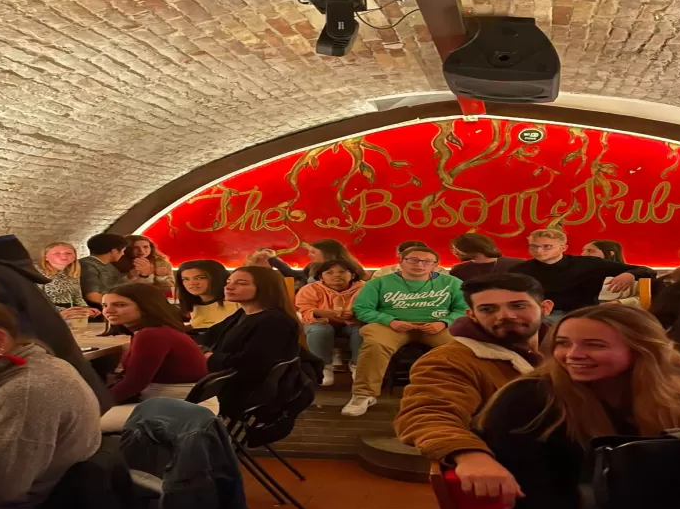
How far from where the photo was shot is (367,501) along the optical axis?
452 centimetres

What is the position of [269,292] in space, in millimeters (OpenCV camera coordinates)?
(-346, 186, 4424)

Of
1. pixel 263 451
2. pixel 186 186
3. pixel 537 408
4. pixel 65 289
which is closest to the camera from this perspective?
pixel 537 408

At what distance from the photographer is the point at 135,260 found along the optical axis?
6.52 meters

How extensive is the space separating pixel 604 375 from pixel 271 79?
5.30m

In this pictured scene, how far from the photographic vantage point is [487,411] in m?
2.16

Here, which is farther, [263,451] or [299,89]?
[299,89]

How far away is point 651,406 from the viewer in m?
2.11

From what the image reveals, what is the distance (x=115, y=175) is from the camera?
832 cm

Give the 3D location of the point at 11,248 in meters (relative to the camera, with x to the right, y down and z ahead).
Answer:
(-1.03, -0.02, 2.78)

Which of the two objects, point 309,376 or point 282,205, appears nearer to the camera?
point 309,376

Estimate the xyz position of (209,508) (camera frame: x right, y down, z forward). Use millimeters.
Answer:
(-361, 703, 2470)

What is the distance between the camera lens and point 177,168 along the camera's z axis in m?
9.32

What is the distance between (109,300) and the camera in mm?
3894

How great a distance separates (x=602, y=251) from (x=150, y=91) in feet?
13.4

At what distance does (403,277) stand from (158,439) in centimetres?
355

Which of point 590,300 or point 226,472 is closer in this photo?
point 226,472

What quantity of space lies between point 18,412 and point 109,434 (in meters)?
0.95

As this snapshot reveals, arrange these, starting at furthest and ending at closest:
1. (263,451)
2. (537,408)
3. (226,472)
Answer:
(263,451) > (226,472) > (537,408)

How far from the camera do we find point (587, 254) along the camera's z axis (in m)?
6.93

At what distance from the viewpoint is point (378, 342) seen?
5883 millimetres

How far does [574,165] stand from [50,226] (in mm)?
5138

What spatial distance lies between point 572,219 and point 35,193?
5200 mm
